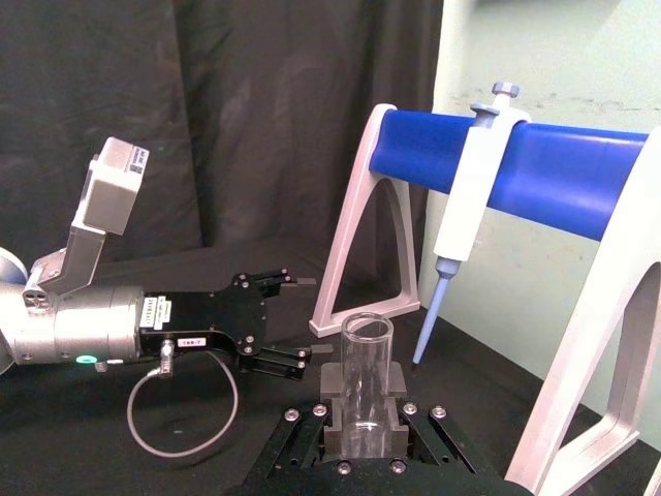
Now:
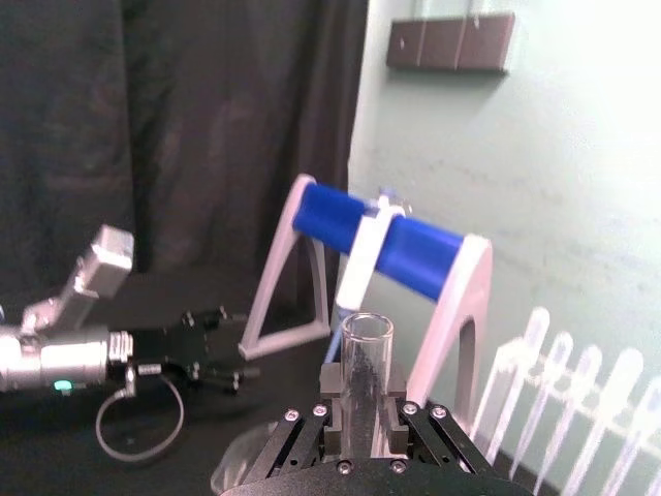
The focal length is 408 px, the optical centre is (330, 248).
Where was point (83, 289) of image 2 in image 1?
[84, 225]
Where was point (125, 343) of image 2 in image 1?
[161, 309]
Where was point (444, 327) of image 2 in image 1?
[618, 275]
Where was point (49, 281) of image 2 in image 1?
[112, 257]
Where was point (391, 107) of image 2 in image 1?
[484, 38]
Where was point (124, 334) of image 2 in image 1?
[161, 298]
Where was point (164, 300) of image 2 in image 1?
[228, 274]
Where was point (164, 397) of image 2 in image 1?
[218, 379]
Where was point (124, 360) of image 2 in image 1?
[158, 328]
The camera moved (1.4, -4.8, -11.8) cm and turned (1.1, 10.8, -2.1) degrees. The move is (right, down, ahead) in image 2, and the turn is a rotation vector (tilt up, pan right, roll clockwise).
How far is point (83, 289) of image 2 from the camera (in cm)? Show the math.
Match in image 1: (84, 225)
Lens distortion: small
With the camera's turn undone = (84, 225) rotated by (-1.1, -10.8, 2.1) degrees = (-34, 218)
Disparity in x = -34 − 83 = -117 px
Pixels from centre = -34 − 330 = -364 px
Depth = (focal length × move right − pixels from centre × move ahead) / disparity = (408 × 1.4 − (-364) × (-11.8)) / (-117) = (571.2 − 4295.2) / (-117) = -3724 / (-117) = 31.8 cm
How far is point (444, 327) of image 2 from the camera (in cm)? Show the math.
Match in image 1: (618, 275)
Lens distortion: small
With the camera's turn undone = (618, 275) rotated by (-1.1, -10.8, 2.1) degrees = (514, 288)
Disparity in x = 514 − 444 = 70 px
Pixels from centre = 514 − 330 = 184 px
Depth = (focal length × move right − pixels from centre × move ahead) / disparity = (408 × 1.4 − 184 × (-11.8)) / 70 = (571.2 − (-2171.2)) / 70 = 2742.4 / 70 = 39.2 cm
